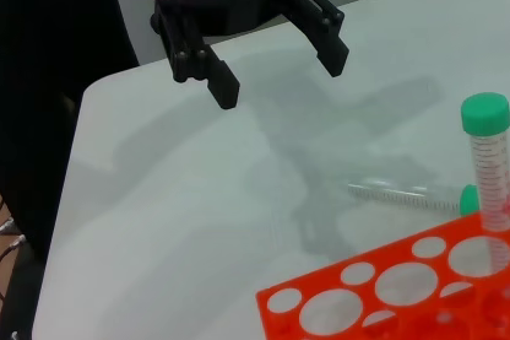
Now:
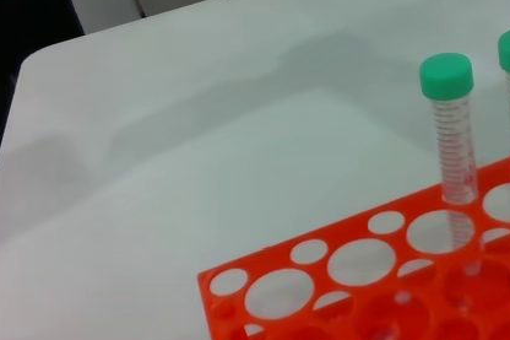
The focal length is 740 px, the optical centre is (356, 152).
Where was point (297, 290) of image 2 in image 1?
[346, 309]
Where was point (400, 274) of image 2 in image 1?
[442, 295]
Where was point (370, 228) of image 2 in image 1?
[414, 253]
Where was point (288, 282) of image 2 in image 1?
[339, 302]
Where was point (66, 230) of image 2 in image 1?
[129, 250]
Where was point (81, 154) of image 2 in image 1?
[141, 178]
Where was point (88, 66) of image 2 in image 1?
[146, 95]
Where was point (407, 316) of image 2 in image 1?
[448, 334]
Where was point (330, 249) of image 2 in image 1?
[377, 272]
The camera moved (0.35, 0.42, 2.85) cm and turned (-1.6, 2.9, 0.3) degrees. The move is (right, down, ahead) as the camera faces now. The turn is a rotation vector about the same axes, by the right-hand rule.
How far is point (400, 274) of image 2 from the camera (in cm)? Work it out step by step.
Same point in image 1: (442, 295)
Lens distortion: small
Corrected for the turn = (442, 295) rotated by (1.6, -2.9, -0.3) degrees = (405, 273)
Parallax in x = 405 - 400 = 5 px, too small to triangulate
Depth ≈ 32.9 cm
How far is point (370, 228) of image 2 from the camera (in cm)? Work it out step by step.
Same point in image 1: (414, 253)
Lens distortion: small
Corrected for the turn = (414, 253) rotated by (1.6, -2.9, -0.3) degrees = (377, 232)
Parallax in x = 377 - 370 = 7 px, too small to triangulate
Depth ≈ 33.6 cm
